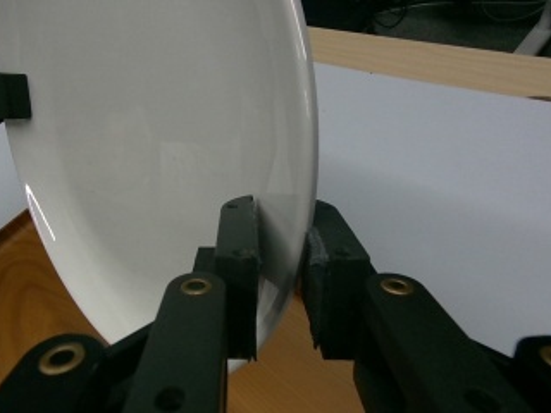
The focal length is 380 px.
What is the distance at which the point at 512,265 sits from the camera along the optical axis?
23.2cm

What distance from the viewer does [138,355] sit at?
0.211ft

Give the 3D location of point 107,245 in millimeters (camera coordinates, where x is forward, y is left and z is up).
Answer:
(181, 84, -19)

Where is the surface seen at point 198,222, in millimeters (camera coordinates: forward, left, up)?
(140, 29, -6)

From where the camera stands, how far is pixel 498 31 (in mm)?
1481

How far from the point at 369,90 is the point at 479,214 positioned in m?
0.166

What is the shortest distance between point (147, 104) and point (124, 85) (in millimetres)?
18

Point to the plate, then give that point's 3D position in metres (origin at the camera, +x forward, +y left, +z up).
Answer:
[155, 147], at (0.158, 0.052, 0.026)

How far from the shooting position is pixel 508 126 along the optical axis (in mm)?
304

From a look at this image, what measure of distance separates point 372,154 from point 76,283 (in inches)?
9.31

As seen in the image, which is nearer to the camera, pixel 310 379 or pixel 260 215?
pixel 260 215

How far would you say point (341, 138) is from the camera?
332mm

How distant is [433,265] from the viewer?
0.241 meters

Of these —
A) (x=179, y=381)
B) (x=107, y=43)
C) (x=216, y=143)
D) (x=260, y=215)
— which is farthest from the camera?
(x=107, y=43)

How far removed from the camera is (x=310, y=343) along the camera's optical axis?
0.220 m

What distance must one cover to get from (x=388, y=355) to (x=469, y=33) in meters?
1.767

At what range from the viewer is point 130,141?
16.8cm

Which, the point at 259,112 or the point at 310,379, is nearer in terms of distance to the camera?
the point at 259,112
